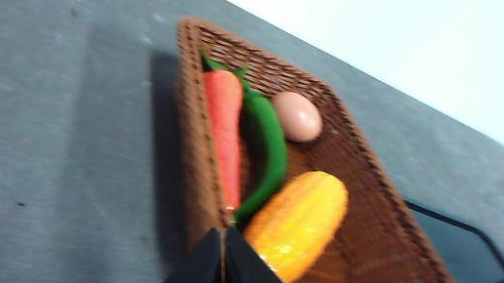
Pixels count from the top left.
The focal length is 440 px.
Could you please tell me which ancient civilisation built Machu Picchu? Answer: The Inca civilisation
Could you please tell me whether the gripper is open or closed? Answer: The dark gripper tips at the bottom edge appear to be close together, so it looks closed or nearly closed.
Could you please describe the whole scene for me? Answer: A brown, woven-looking basket sits at an angle on a grey surface, with several colourful food-like items inside it. The dark tips of a gripper reach in from the bottom edge, and part of a dark object shows at the right. The picture is slightly blurry, with a bright, pale area in the upper right corner.
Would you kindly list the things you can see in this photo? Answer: I can see a brown basket holding a red item, green pepper-like items, a yellow item and a pinkish-brown egg-like item, along with a grey surface, a dark object at the right and the dark gripper tips.
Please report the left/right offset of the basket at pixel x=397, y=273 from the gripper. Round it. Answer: 0.13m right
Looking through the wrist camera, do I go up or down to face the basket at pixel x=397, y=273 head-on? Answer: Down
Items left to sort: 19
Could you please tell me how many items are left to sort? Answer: There are 19 items left to sort.
